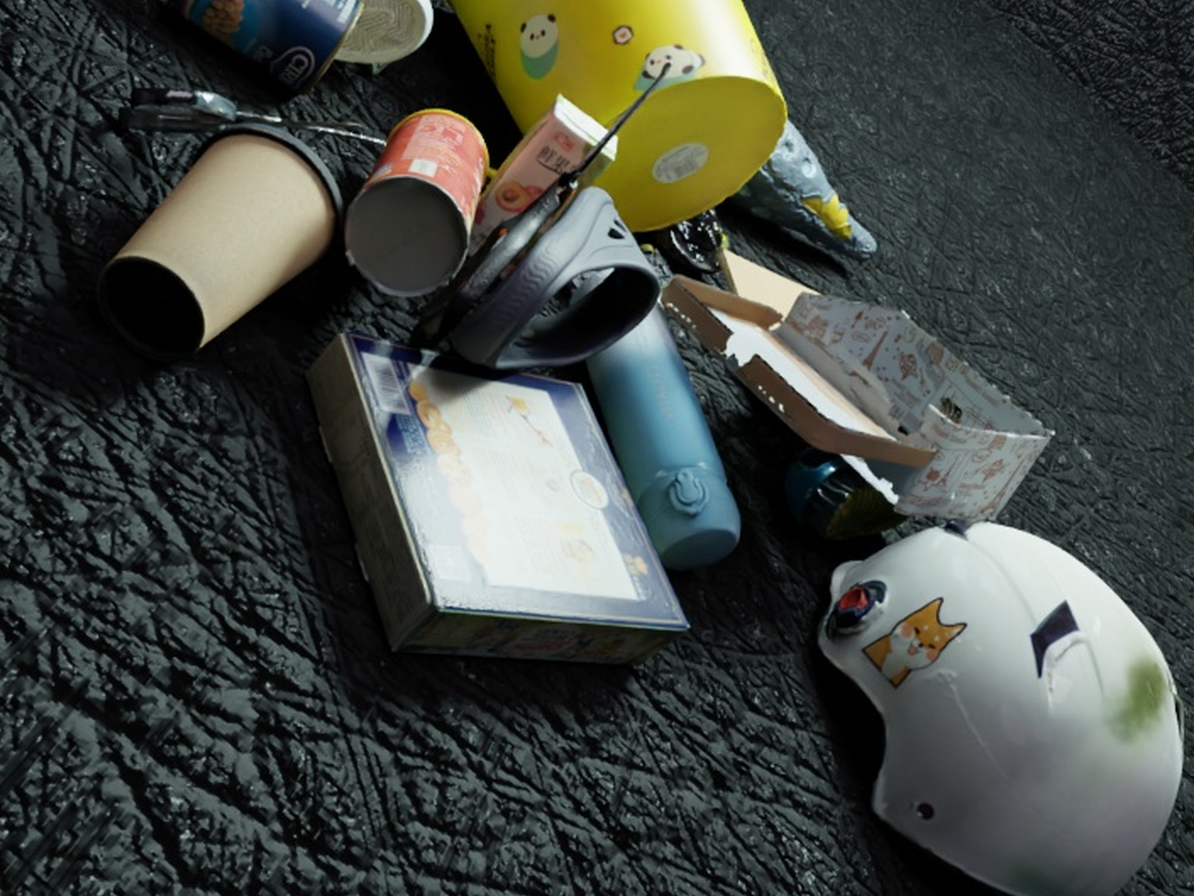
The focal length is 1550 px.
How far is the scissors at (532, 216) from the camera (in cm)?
92.3
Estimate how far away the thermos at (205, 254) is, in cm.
82.1
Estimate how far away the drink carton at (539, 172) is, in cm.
104.7
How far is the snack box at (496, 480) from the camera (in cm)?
85.1
